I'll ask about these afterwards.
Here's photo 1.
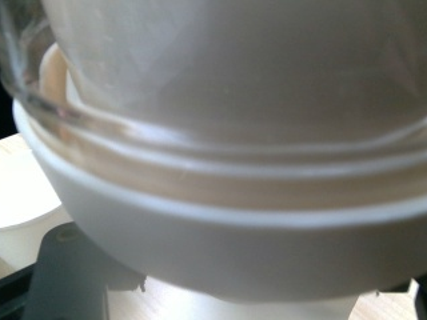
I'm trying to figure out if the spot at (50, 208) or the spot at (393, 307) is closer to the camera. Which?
It looks like the spot at (50, 208) is nearer.

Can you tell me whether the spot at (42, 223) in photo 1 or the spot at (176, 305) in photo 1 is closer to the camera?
It looks like the spot at (42, 223) in photo 1 is nearer.

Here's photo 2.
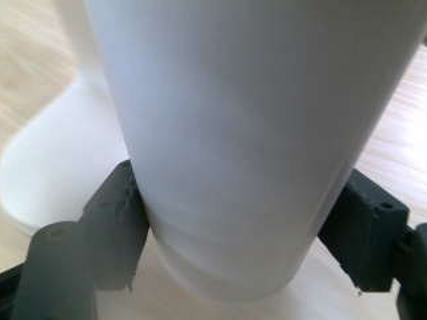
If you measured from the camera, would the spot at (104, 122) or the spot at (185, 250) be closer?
The spot at (185, 250), by the look of it.

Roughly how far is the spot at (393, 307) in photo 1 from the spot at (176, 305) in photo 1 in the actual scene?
About 0.16 m, straight-line.

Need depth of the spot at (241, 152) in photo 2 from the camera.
Roughly 0.05 m.

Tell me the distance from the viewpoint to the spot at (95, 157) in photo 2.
I'd estimate 0.17 m.

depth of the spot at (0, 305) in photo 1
Around 0.18 m.

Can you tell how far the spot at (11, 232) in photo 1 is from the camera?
Maybe 0.16 m.

